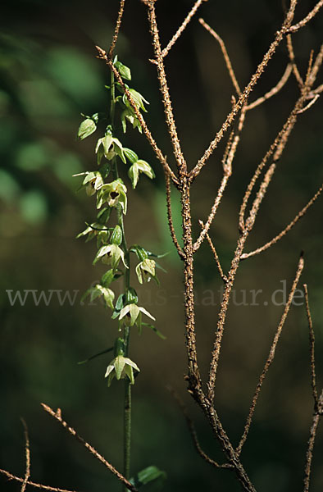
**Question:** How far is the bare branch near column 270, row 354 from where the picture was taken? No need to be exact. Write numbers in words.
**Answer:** thirty-seven centimetres

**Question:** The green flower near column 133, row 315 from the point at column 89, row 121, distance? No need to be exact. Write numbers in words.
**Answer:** ten centimetres

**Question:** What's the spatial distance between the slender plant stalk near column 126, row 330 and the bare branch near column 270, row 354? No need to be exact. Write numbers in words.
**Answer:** eight centimetres

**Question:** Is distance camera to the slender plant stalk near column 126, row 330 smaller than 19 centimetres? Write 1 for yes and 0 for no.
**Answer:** 0

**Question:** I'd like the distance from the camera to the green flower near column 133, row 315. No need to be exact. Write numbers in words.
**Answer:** forty centimetres

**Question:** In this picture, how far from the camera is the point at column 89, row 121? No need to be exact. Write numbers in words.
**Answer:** thirty-nine centimetres

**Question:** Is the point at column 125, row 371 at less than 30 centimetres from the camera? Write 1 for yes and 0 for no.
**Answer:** 0

